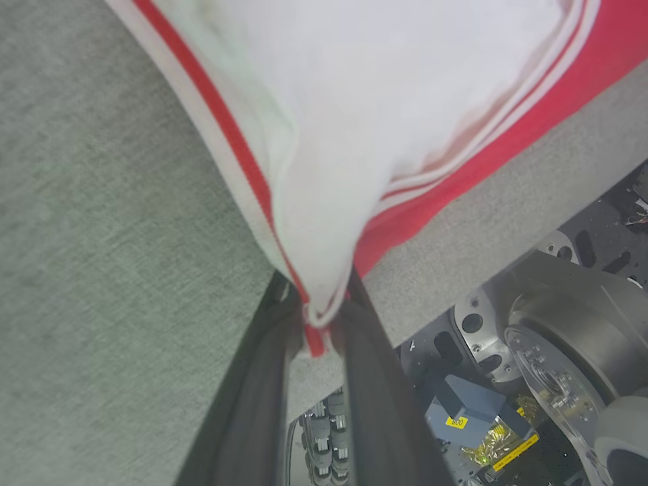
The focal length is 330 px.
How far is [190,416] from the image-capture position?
4.74 inches

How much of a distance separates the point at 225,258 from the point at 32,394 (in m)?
0.077

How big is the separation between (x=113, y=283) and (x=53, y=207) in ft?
0.087

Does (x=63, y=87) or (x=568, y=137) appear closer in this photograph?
(x=63, y=87)

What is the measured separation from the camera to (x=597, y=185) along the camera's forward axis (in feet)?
0.428

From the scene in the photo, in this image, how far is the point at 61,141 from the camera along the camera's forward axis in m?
0.085

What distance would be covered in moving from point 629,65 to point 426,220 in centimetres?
9.8

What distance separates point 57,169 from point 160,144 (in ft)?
0.091

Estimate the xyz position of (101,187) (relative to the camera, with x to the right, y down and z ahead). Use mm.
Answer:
(-61, -15, 90)

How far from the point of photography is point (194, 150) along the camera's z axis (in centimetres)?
9.2

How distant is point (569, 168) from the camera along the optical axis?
12.4cm

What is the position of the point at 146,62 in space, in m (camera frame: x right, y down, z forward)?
(-0.046, -0.047, 0.083)

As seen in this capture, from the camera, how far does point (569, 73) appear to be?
10.8cm

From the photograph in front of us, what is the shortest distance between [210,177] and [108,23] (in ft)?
0.146

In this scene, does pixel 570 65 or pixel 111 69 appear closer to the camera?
pixel 111 69

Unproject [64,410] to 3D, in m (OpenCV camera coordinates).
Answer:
(-0.087, 0.056, 0.109)

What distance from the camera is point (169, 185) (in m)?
0.093

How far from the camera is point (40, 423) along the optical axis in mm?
109

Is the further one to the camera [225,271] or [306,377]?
[306,377]

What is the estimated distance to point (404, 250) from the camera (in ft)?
0.397
